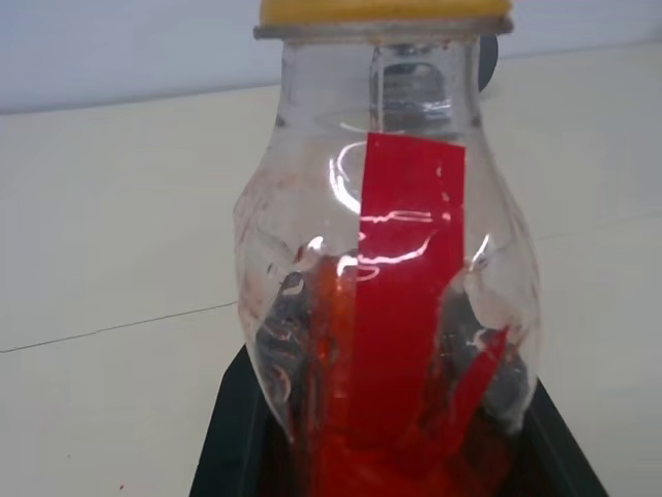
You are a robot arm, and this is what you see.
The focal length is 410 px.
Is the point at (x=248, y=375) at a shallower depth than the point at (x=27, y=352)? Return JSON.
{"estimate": true}
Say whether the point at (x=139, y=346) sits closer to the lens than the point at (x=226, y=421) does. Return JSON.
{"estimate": false}
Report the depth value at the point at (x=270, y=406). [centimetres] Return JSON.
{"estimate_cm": 6.3}
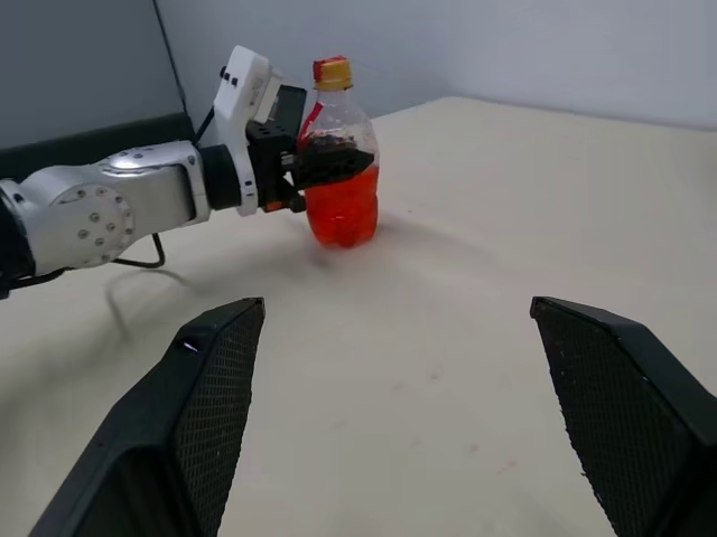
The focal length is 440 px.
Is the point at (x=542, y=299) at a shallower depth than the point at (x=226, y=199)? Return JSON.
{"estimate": true}
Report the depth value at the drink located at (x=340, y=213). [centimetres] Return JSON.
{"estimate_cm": 38.8}
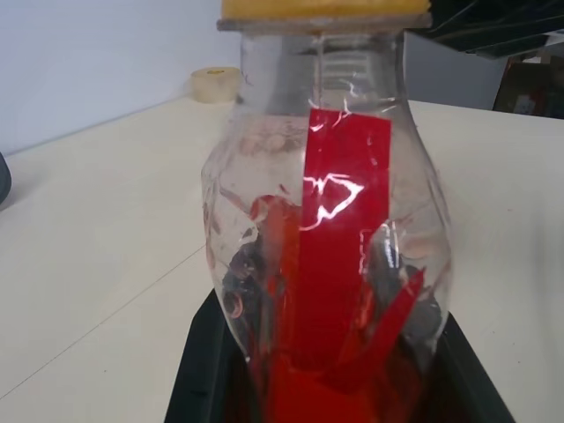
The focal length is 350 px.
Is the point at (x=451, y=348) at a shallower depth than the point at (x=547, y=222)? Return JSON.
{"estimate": true}
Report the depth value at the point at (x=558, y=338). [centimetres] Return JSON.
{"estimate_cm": 22.3}
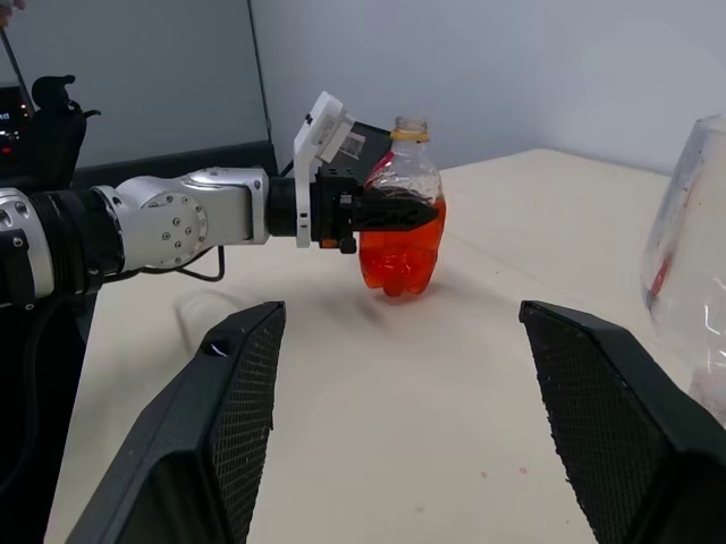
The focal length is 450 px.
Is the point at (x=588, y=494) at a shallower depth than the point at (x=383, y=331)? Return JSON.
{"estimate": true}
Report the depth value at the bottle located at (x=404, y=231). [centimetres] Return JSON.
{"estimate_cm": 36.7}
